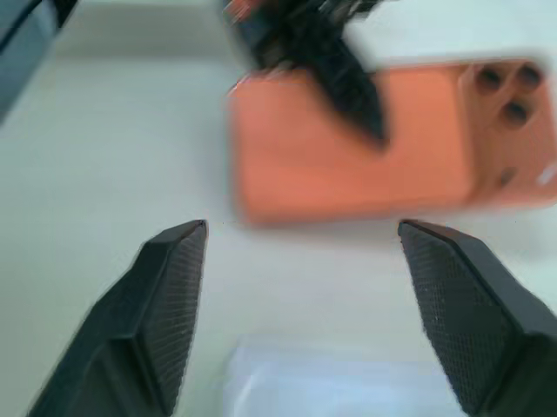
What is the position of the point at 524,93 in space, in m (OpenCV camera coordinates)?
(0.124, -0.057, 0.168)

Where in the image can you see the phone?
(348, 148)

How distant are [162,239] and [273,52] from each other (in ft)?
0.44

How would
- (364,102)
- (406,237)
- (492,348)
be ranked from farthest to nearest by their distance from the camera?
(364,102)
(406,237)
(492,348)

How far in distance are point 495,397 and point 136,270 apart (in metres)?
0.07

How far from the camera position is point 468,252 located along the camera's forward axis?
0.07 metres

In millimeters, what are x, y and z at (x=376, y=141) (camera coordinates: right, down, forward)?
(50, -33, 167)

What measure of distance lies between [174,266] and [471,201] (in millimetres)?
154

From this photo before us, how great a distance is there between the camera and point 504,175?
16.6cm

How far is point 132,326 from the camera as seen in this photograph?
57 mm

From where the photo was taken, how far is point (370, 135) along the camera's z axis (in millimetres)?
166

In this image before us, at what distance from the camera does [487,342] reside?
0.06 meters

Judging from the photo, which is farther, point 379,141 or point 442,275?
point 379,141

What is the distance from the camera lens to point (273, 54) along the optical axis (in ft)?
0.58

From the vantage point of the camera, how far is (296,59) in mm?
172

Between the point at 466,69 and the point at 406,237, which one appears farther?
the point at 466,69

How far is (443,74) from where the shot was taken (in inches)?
6.91

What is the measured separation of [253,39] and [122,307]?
0.15 metres
